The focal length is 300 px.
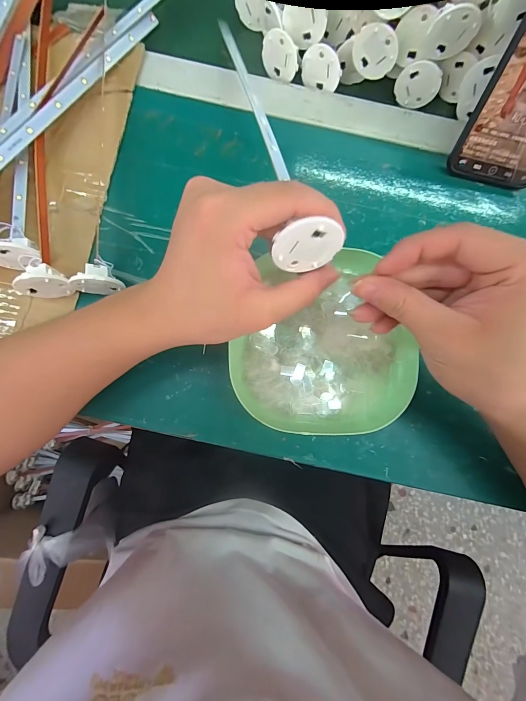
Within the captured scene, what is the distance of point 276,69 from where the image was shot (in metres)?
0.29

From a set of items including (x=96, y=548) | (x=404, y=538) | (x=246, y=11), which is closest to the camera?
(x=246, y=11)

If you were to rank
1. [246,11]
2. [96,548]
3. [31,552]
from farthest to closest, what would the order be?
1. [96,548]
2. [31,552]
3. [246,11]

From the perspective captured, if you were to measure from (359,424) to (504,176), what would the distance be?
0.26 metres

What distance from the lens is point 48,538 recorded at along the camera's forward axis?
1.257 ft

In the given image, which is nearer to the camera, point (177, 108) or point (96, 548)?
point (177, 108)

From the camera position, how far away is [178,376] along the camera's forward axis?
0.828ft

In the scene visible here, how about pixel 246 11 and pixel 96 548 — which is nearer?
pixel 246 11

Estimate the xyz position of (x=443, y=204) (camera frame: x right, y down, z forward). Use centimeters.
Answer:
(16.4, -13.3, 27.7)

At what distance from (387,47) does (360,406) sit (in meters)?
0.30

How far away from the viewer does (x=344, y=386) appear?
243 mm

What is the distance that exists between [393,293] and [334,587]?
1.060ft

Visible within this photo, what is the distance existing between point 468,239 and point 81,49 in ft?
1.15

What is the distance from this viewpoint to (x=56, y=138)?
0.27 metres

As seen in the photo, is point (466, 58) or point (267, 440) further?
point (466, 58)

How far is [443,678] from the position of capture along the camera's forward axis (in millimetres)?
222

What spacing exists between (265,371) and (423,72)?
0.30 m

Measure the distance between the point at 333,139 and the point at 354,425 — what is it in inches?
10.13

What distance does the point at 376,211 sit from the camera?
0.28m

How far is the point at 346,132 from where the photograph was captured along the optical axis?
0.936 ft

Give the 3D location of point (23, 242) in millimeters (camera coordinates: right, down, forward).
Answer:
(-182, -82, 233)

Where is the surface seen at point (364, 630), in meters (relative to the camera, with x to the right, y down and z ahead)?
(0.087, 0.241, 0.262)

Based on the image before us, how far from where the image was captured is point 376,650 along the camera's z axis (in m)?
0.24
